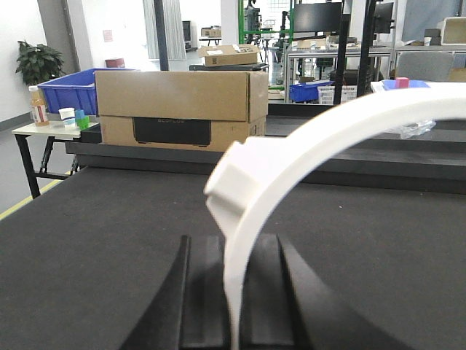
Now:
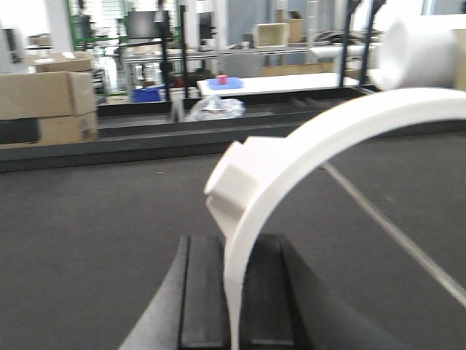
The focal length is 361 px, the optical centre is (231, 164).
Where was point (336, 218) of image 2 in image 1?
[428, 252]
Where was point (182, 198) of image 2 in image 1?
hidden
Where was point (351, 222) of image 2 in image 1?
[449, 260]
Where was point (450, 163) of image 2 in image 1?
out of view
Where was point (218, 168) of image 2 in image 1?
moved
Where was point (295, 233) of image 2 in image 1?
[379, 269]
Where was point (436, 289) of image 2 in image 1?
out of view
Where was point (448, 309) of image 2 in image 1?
out of view
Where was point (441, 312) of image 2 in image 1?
out of view
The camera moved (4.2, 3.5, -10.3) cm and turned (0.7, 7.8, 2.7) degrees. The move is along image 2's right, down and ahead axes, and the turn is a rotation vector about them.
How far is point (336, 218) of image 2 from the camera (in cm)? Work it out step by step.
In image 1: (428, 252)
Lens distortion: small
Without the rotation = (428, 252) rotated by (-0.7, -7.8, -2.7) degrees = (372, 243)
Parallax in x = 372 - 336 = 36 px
Pixels from centre = 372 - 231 = 141 px
Depth = (focal length · move right - pixels from centre · move ahead) / parallax = (361 · 4.2 - 141 · (-10.3)) / 36 = (1516.2 - (-1452.3)) / 36 = 2968.5 / 36 = 82.5 cm
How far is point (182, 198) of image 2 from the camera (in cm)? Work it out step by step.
In image 1: hidden, so can't triangulate
Depth ≈ 93.3 cm
